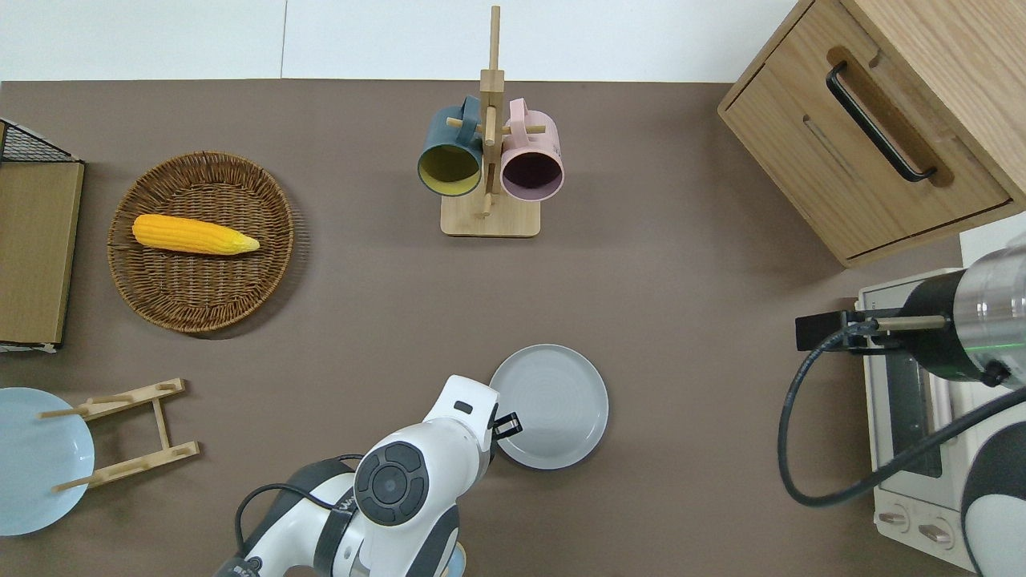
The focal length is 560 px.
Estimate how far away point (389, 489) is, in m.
0.49
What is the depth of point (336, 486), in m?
0.56
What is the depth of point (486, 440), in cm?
62.6
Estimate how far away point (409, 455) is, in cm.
49.4
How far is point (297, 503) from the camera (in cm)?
53.9
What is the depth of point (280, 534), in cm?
51.7
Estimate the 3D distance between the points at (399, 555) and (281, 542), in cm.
11.3
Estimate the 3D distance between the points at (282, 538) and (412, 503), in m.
0.14
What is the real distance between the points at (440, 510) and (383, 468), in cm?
7.4
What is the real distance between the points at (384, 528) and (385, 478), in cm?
4.2
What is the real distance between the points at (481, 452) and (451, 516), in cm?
8.2
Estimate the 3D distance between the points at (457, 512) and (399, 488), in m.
0.10
